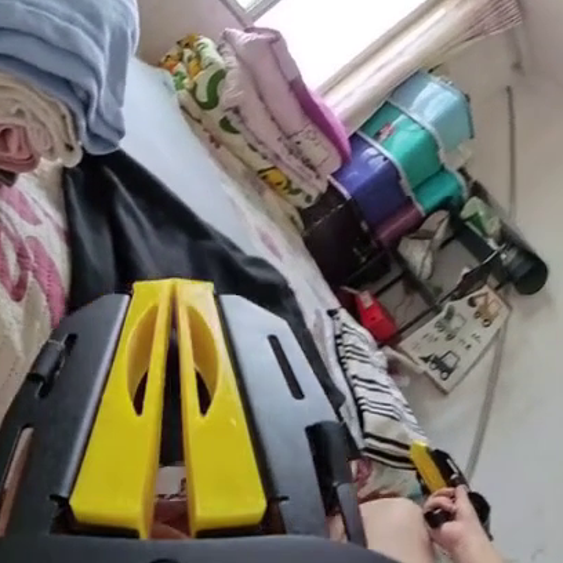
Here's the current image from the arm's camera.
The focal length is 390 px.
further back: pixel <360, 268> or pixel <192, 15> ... Pixel <360, 268>.
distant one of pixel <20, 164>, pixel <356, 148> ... Pixel <356, 148>.
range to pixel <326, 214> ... 2.30 metres.
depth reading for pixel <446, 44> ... 2.42 metres.
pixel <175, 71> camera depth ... 1.61 metres.
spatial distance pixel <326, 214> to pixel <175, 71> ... 1.17 metres.
